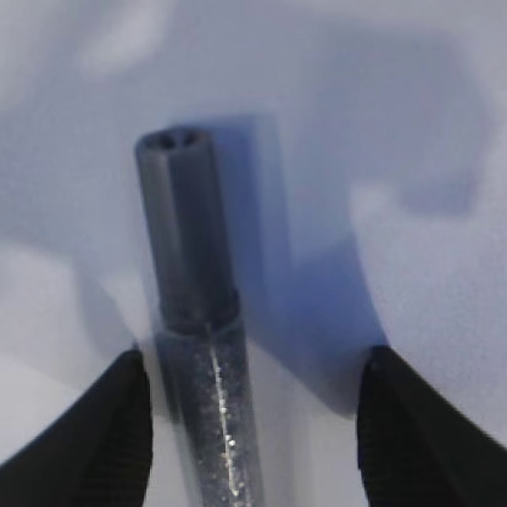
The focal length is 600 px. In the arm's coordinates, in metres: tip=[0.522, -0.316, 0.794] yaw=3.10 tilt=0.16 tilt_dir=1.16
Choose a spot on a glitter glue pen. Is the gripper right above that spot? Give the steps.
Glitter glue pen: at (201, 388)
Spot straight below the gripper: (252, 366)
Offset right in the image ≈ -0.008 m
Offset up in the image ≈ 0.007 m, after correcting for the viewing angle (in raw pixels, the point is below the landing spot)
Image right, in the arm's axes = (cos(yaw), sin(yaw)) = (cos(3.10), sin(3.10)) = (-0.999, 0.042)
Image up, in the arm's axes = (-sin(yaw), cos(yaw)) = (-0.042, -0.999)
Move = offset right × image right + offset up × image up = -0.008 × (-0.999, 0.042) + 0.007 × (-0.042, -0.999) = (0.008, -0.007) m
Target = tip + move = (0.522, -0.316) + (0.008, -0.007) = (0.530, -0.323) m
Length of the move = √(0.008² + (-0.007)²) = 0.011 m
Lined up (within 0.02 m)? 0.011 < 0.02, so yes
